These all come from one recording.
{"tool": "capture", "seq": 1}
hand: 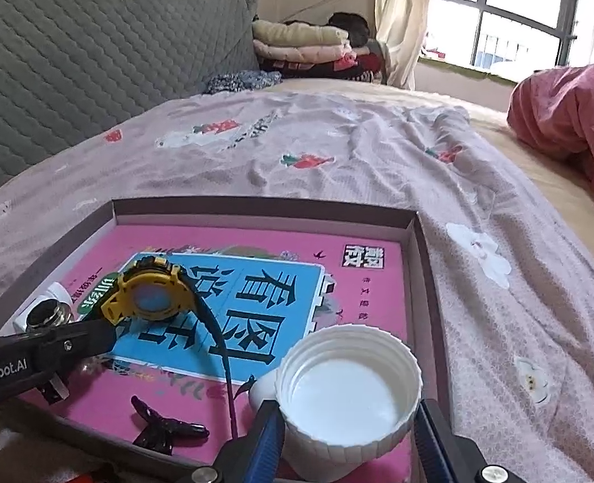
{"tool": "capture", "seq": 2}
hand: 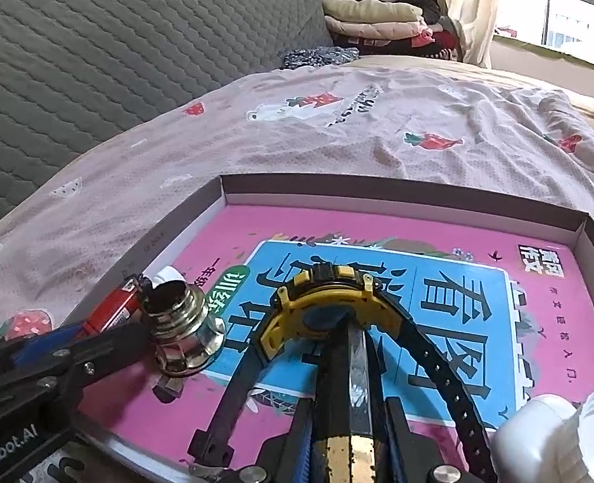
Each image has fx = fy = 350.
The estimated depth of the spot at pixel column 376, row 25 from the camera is 152.0 centimetres.
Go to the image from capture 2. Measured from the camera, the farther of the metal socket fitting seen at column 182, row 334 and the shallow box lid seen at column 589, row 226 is the shallow box lid.
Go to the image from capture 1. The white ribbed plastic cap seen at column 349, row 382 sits 11.5 centimetres from the camera.
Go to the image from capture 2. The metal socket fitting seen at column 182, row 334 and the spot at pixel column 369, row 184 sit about 17.3 centimetres from each other.
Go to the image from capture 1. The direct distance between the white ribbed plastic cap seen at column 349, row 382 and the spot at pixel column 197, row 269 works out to 17.4 centimetres.
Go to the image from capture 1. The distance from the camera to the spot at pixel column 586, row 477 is 10.2 centimetres.
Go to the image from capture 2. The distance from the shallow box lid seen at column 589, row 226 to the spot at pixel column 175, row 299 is 27.1 centimetres.
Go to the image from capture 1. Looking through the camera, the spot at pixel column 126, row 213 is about 33.4 centimetres away.
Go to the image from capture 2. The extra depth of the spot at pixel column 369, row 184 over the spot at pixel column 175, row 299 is 10.0 centimetres.
